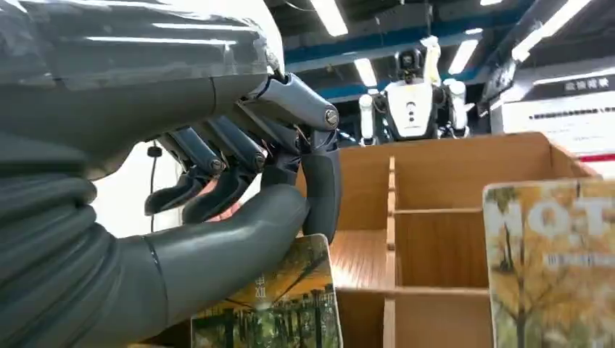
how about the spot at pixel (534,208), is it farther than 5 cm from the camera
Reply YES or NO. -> YES
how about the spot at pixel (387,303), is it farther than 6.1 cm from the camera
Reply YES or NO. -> YES
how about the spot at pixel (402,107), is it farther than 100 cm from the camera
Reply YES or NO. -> YES
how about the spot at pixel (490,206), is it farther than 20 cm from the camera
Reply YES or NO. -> NO
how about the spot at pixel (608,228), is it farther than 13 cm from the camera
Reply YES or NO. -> NO
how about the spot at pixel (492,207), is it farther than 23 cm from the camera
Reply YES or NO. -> NO
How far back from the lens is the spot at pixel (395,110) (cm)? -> around 201.1 cm
